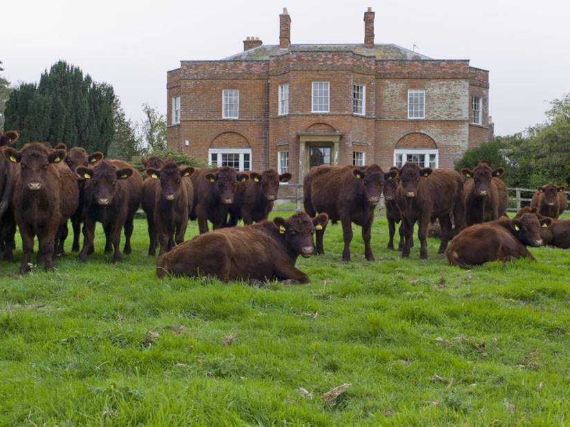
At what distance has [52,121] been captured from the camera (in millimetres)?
33995

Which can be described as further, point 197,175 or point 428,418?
point 197,175

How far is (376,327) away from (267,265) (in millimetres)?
3436

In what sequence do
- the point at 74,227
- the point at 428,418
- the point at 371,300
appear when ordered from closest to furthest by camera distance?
the point at 428,418 < the point at 371,300 < the point at 74,227

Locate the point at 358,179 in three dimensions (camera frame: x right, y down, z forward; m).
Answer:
(1.44, -0.66, 14.50)

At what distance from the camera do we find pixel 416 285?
31.4 feet

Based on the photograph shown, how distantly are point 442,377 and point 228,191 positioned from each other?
9.36 m

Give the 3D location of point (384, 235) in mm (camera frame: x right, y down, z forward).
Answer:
(2576, 583, 19212)

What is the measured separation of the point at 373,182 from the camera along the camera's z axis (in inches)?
550

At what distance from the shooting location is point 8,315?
23.5 feet

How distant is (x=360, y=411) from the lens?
4.85 metres

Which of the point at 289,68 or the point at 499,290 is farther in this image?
the point at 289,68

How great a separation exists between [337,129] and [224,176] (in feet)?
88.9

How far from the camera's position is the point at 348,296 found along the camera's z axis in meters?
8.77

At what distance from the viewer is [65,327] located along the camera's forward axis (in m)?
6.95

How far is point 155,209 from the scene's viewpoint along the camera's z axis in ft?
43.8

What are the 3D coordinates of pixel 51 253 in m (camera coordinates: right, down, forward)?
(-3.48, 0.59, 11.34)

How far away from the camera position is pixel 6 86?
64355 mm

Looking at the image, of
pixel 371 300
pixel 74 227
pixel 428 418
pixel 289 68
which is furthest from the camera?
pixel 289 68

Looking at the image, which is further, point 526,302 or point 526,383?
point 526,302

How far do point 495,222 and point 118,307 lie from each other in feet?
25.1

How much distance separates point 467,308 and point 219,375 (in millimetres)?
3254

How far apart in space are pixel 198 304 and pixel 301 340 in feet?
5.42
